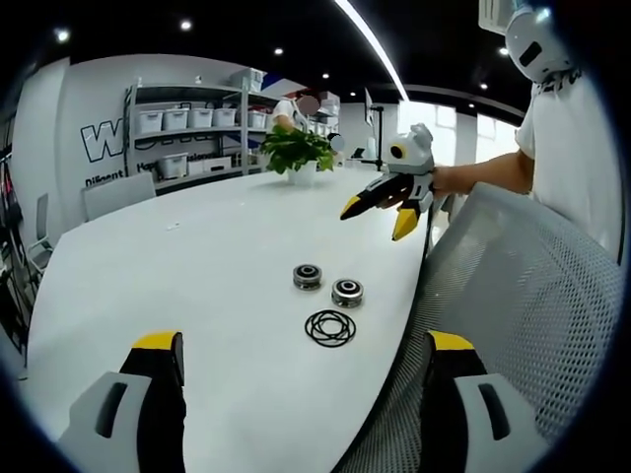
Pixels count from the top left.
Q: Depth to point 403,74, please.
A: About 3145 mm
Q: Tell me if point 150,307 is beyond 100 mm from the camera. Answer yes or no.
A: Yes
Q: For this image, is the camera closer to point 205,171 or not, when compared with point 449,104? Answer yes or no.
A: Yes
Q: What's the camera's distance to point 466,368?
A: About 57 mm
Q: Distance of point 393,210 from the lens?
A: About 656 mm
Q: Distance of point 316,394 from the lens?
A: About 147 mm
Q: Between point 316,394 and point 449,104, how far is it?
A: About 5918 mm
